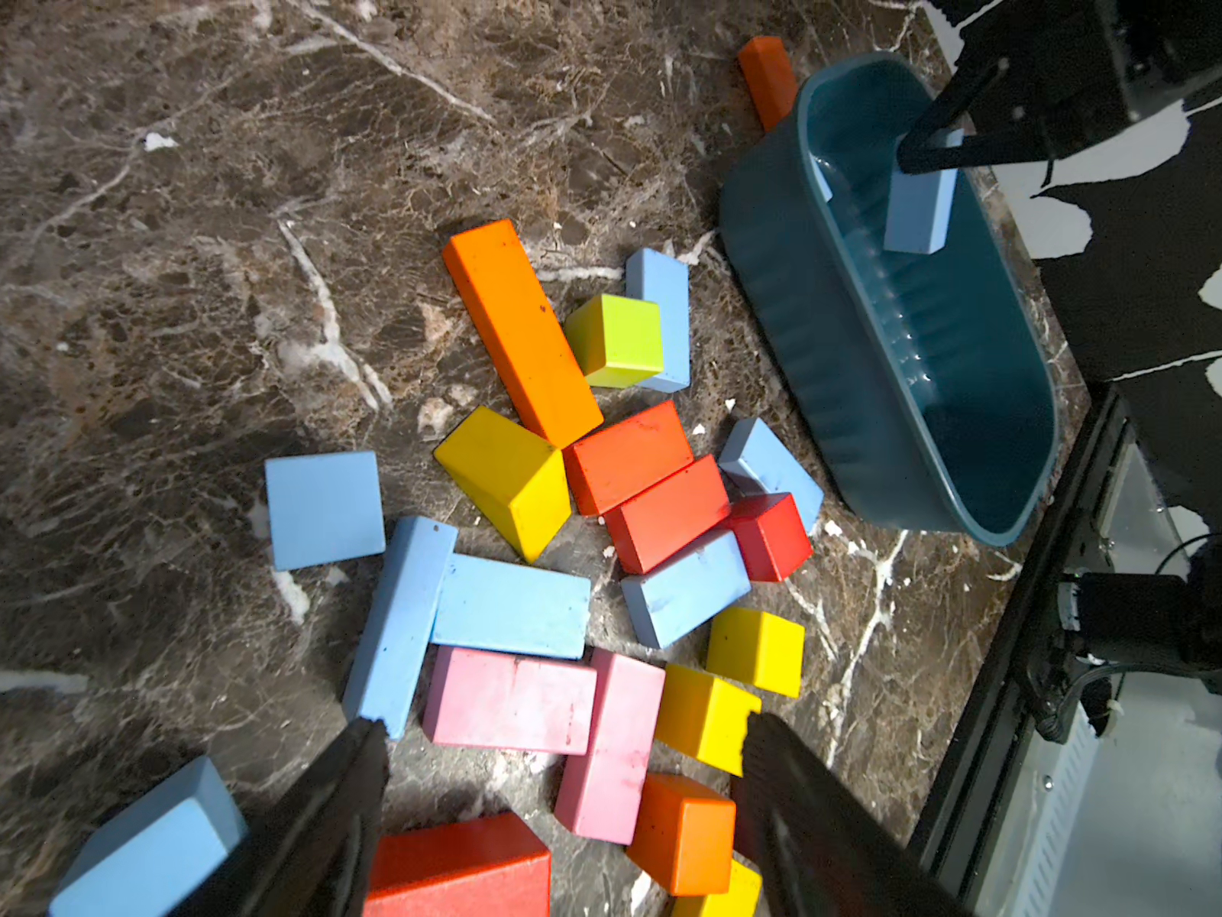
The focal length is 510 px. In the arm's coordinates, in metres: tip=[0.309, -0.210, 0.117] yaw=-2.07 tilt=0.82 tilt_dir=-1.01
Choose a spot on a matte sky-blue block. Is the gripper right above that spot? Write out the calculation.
Matte sky-blue block: pixel (505, 606)
Going straight down, the gripper lands at: (426, 659)
Offset right in the image ≈ 0.024 m
Offset up in the image ≈ 0.017 m
Image right, in the arm's axes = (cos(yaw), sin(yaw)) = (cos(-2.07), sin(-2.07)) = (-0.479, -0.878)
Image up, in the arm's axes = (-sin(yaw), cos(yaw)) = (0.878, -0.479)
Move = offset right × image right + offset up × image up = 0.024 × (-0.479, -0.878) + 0.017 × (0.878, -0.479) = (0.003, -0.029) m
Target = tip + move = (0.309, -0.210) + (0.003, -0.029) = (0.312, -0.239) m
Length of the move = √(0.003² + (-0.029)²) = 0.029 m
Lined up (within 0.02 m)? 0.029 ≥ 0.02, so no
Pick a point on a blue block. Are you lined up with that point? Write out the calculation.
Blue block: pixel (328, 526)
Going straight down, the gripper lands at: (426, 659)
Offset right in the image ≈ -0.037 m
Offset up in the image ≈ 0.039 m
Image right, in the arm's axes = (cos(yaw), sin(yaw)) = (cos(-2.07), sin(-2.07)) = (-0.479, -0.878)
Image up, in the arm's axes = (-sin(yaw), cos(yaw)) = (0.878, -0.479)
Move = offset right × image right + offset up × image up = -0.037 × (-0.479, -0.878) + 0.039 × (0.878, -0.479) = (0.052, 0.014) m
Target = tip + move = (0.309, -0.210) + (0.052, 0.014) = (0.361, -0.196) m
Length of the move = √(0.052² + 0.014²) = 0.054 m
Lined up (within 0.02 m)? 0.054 ≥ 0.02, so no
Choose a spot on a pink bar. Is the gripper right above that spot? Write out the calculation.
Pink bar: pixel (501, 701)
Going straight down, the gripper lands at: (426, 659)
Offset right in the image ≈ 0.023 m
Offset up in the image ≈ -0.013 m
Image right, in the arm's axes = (cos(yaw), sin(yaw)) = (cos(-2.07), sin(-2.07)) = (-0.479, -0.878)
Image up, in the arm's axes = (-sin(yaw), cos(yaw)) = (0.878, -0.479)
Move = offset right × image right + offset up × image up = 0.023 × (-0.479, -0.878) + (-0.013) × (0.878, -0.479) = (-0.022, -0.014) m
Target = tip + move = (0.309, -0.210) + (-0.022, -0.014) = (0.287, -0.224) m
Length of the move = √((-0.022)² + (-0.014)²) = 0.026 m
Lined up (within 0.02 m)? 0.026 ≥ 0.02, so no
